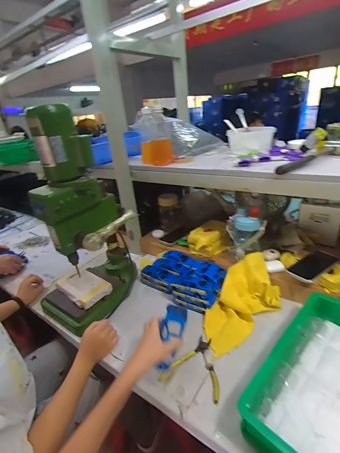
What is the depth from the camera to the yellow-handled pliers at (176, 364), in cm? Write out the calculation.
Edges: (159, 376), (219, 400)
Actual span across the view ≈ 14.8 cm
Span in the image = √((219 − 159)² + (400 − 376)²) = 65 px
Focal length ≈ 250 px
Depth = focal length × actual span ÷ span in the image = 250 × 14.8 ÷ 65 = 56.9 cm
